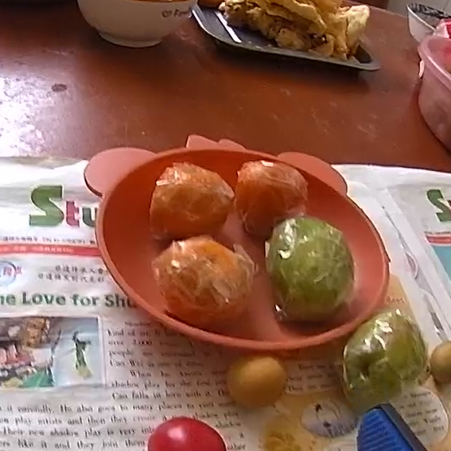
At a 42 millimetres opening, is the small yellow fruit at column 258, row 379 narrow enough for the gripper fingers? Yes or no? Yes.
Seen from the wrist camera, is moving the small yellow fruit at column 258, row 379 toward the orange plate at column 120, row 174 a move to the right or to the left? Left.
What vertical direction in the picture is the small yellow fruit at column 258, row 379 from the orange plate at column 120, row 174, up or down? Down.
